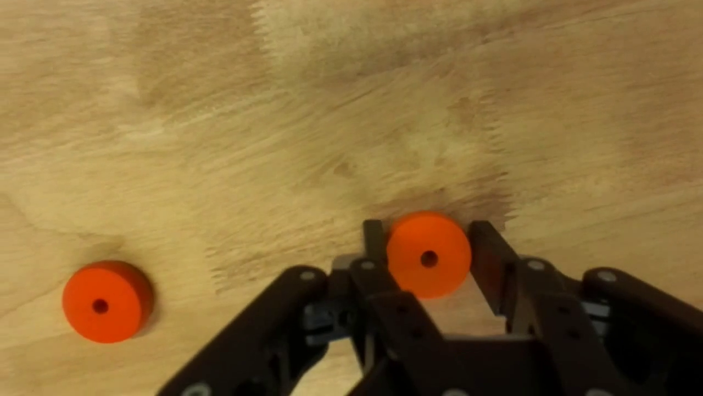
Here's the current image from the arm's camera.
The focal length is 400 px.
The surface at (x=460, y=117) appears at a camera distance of 167 millimeters.
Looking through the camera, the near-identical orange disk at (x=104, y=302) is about 183 millimeters away.
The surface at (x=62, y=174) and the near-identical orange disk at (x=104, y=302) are 60 millimeters apart.
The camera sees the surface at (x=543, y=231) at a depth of 173 millimeters.
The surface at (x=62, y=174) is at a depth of 179 millimeters.
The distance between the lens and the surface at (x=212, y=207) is 179 millimeters.
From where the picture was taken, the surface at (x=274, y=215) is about 178 millimeters away.
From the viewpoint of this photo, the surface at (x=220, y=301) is 185 millimeters away.
